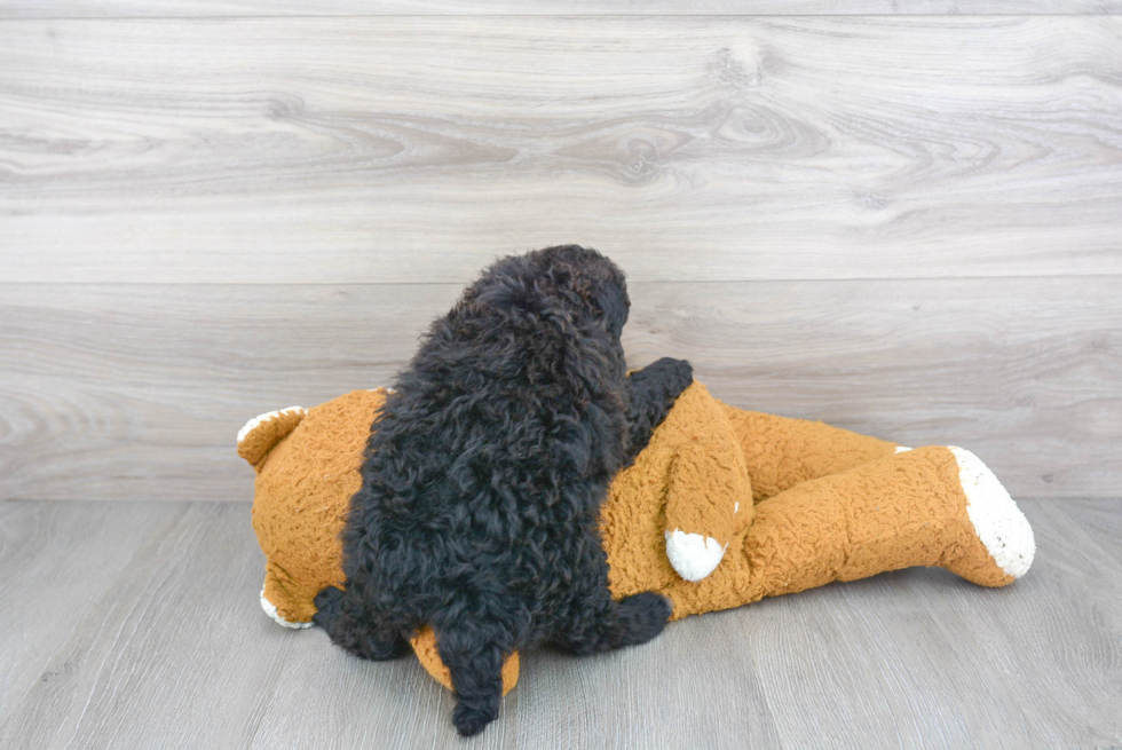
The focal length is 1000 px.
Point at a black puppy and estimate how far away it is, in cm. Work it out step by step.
Location: (504, 479)
Opposite edges: (452, 719), (583, 249)
Span in the image = √((583 - 452)² + (719 - 249)²) = 488 px
Actual span ≈ 33.9 cm
Depth = focal length · actual span / span in the image = 1000 · 33.9 / 488 = 69.5 cm
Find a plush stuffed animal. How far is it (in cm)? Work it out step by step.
Location: (673, 508)
Opposite edges: (255, 503), (1028, 526)
Span in the image = √((1028 - 255)² + (526 - 503)²) = 773 px
Actual span ≈ 61.6 cm
Depth = focal length · actual span / span in the image = 1000 · 61.6 / 773 = 79.7 cm
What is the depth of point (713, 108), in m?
0.897
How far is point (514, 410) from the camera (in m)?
0.690
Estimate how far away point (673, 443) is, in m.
0.787
